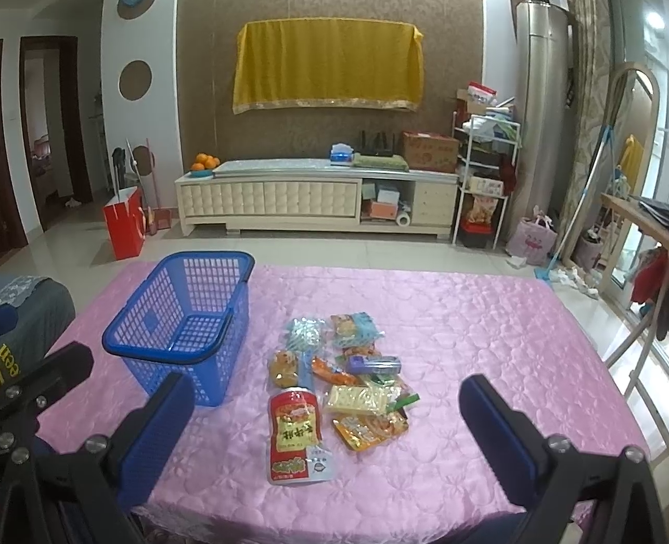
<question>Nearer to camera: the point at 404,65, or the point at 188,323?</question>
<answer>point at 188,323</answer>
<question>How much larger is the depth of the point at 373,231 than that of the point at 297,503, in inches? Just the number.</question>
<answer>65.7</answer>
<question>Nearer to camera: the point at 259,432, or the point at 464,148?</question>
<answer>point at 259,432</answer>
